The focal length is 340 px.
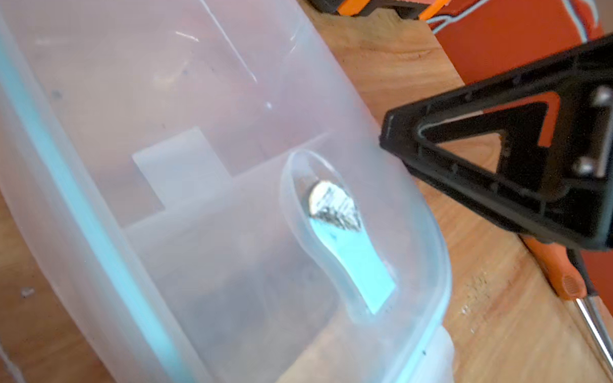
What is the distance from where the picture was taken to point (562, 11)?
0.502 m

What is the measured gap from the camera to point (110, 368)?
113mm

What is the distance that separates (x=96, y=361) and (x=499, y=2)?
2.050 ft

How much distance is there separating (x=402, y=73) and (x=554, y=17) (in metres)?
0.254

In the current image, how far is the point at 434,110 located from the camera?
0.173 m

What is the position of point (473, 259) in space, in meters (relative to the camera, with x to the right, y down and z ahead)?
(0.140, 0.056, 0.320)

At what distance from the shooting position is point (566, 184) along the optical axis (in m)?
0.143

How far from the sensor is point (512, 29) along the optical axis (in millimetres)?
540

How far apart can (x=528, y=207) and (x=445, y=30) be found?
20.26 inches

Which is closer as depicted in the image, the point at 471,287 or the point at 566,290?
the point at 471,287

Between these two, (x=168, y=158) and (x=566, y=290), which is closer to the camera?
(x=168, y=158)

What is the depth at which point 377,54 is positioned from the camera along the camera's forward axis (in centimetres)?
37.9

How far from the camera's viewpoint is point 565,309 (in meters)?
0.396

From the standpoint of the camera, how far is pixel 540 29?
52.1 cm

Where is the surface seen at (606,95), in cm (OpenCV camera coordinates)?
(9.9, -3.0, 13.6)

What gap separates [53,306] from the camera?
110 millimetres

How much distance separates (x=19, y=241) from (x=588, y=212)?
210 mm

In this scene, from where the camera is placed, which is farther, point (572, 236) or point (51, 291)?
point (572, 236)

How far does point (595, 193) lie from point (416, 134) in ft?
0.219

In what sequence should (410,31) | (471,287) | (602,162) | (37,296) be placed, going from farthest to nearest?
(410,31) → (471,287) → (602,162) → (37,296)

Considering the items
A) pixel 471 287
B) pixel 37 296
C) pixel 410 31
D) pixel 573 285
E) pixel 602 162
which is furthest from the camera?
pixel 410 31

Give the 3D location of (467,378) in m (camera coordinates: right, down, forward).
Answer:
(0.106, 0.119, 0.245)

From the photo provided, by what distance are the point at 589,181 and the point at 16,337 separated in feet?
0.677
